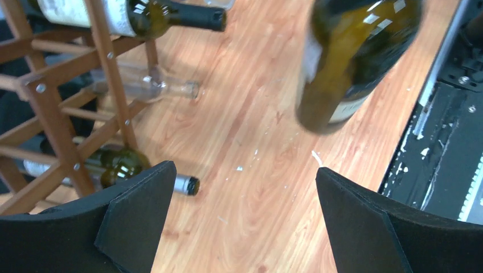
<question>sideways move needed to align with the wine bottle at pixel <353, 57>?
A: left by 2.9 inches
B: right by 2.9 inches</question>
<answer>B: right by 2.9 inches</answer>
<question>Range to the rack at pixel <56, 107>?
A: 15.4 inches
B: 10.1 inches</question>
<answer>B: 10.1 inches</answer>
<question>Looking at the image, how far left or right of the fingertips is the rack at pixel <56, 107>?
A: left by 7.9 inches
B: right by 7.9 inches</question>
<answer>A: left by 7.9 inches</answer>
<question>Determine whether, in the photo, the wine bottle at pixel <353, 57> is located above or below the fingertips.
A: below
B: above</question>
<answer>B: above</answer>
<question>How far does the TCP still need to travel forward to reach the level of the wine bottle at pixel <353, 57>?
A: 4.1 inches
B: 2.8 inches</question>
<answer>B: 2.8 inches</answer>
